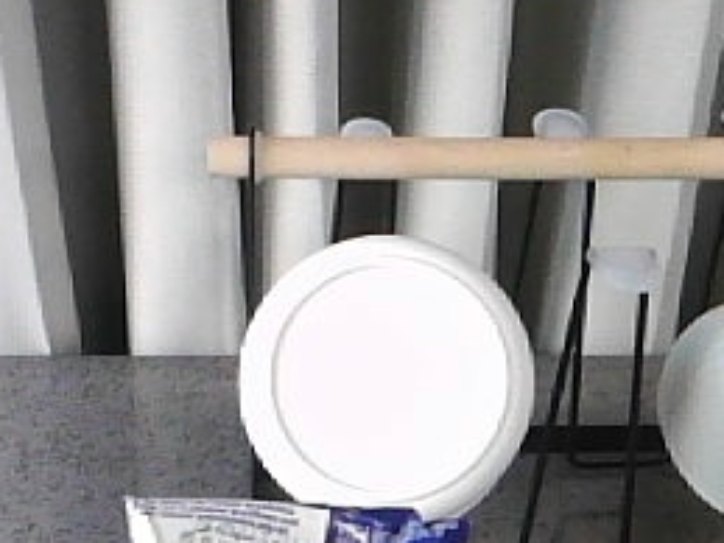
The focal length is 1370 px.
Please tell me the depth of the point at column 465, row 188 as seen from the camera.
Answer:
Approximately 59.0 cm.
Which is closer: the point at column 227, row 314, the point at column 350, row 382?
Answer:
The point at column 350, row 382.
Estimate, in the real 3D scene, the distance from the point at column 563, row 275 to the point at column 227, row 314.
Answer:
Approximately 15.8 cm.
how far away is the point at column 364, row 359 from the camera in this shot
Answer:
Approximately 39.5 cm.
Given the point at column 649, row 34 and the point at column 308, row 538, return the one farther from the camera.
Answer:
The point at column 649, row 34.
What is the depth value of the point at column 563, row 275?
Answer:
Approximately 64.2 cm.
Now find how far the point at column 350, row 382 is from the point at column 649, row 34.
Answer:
Approximately 24.8 cm.
